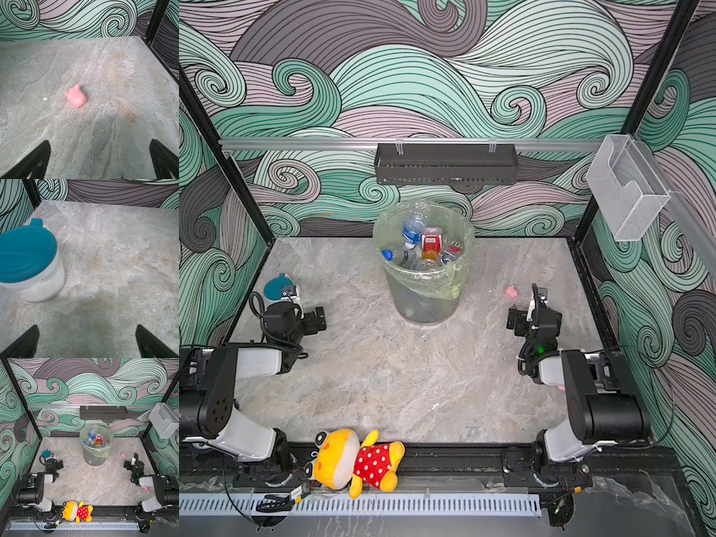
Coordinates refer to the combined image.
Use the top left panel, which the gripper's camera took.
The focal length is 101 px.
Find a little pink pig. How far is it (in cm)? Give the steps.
Location: (76, 96)
Opposite edges: (70, 88), (82, 105)
Size in pixels = √((82 - 70)² + (105 - 88)²) = 21 px
True size ≈ 3.9 cm
Depth = focal length × true size / size in pixels = 101 × 3.9 / 21 = 18.8 cm
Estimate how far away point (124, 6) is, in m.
0.360
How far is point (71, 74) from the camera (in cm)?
26.1
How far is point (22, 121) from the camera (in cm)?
18.3
